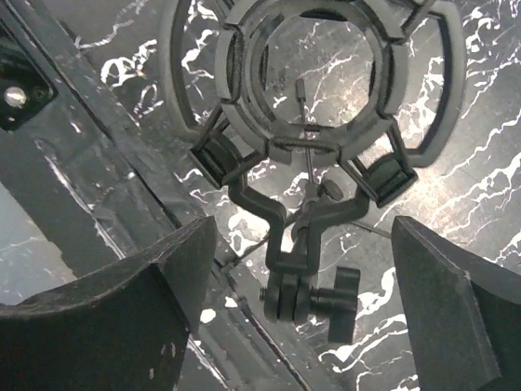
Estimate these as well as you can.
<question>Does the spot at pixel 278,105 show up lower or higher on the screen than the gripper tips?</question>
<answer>The spot at pixel 278,105 is higher in the 2D image.</answer>
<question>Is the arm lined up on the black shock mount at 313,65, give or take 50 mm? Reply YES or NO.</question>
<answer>NO.</answer>
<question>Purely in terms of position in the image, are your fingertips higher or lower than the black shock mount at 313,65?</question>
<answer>The fingertips are lower in the image.</answer>
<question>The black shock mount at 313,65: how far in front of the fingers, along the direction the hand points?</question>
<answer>Still 264 mm.</answer>
